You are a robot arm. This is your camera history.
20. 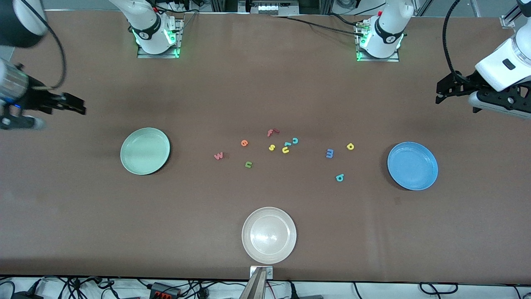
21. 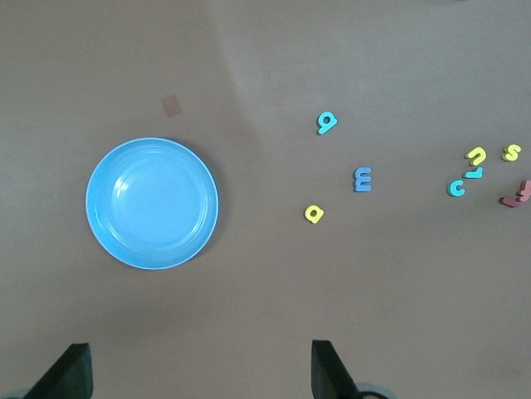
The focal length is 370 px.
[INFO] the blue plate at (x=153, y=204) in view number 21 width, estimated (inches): 7.8
